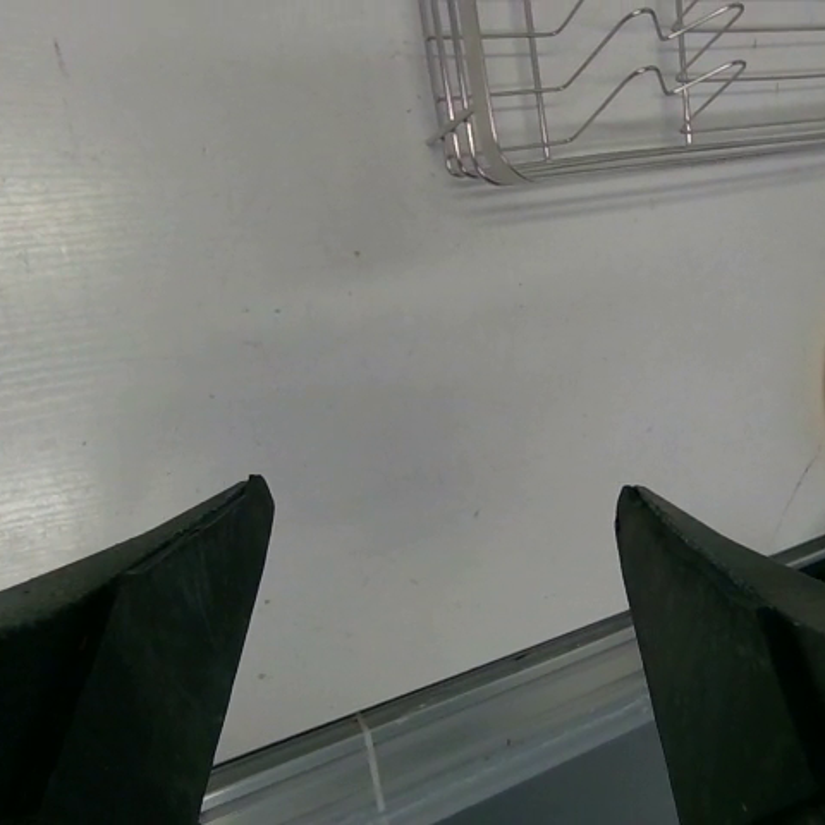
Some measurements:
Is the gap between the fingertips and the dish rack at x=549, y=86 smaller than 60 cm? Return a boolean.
true
